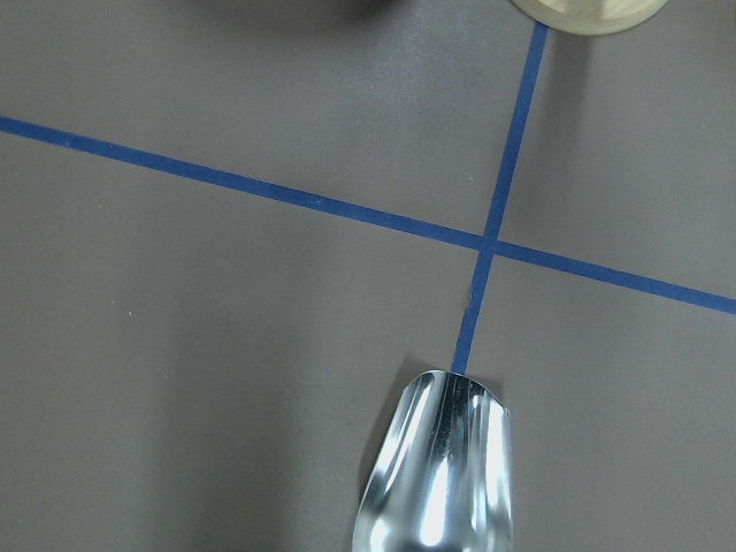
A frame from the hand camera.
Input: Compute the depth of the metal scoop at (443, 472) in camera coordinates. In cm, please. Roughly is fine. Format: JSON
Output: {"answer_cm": 33}
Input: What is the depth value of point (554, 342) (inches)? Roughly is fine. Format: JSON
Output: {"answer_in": 14}
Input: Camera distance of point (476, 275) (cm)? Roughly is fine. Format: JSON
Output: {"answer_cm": 36}
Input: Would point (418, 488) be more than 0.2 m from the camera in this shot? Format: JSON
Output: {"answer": true}
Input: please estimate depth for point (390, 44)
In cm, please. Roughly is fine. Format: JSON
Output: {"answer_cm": 36}
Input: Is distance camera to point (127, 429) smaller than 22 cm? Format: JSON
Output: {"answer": false}
